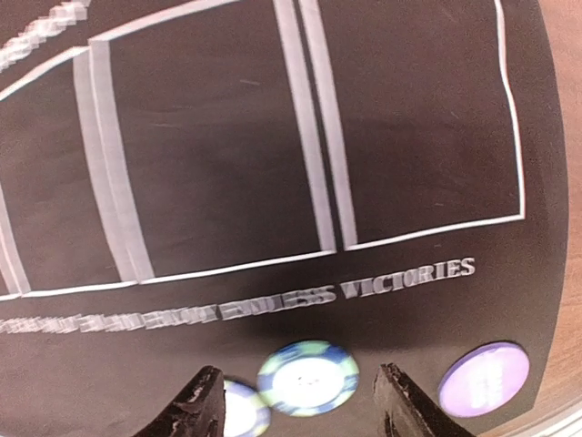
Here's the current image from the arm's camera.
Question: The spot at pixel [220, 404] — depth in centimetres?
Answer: 9.1 centimetres

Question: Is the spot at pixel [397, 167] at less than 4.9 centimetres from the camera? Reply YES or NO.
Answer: NO

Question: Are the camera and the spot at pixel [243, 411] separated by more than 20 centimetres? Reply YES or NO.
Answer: NO

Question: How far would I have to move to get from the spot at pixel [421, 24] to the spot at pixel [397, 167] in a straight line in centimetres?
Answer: 5.2 centimetres

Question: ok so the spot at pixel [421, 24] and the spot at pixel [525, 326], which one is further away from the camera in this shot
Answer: the spot at pixel [525, 326]

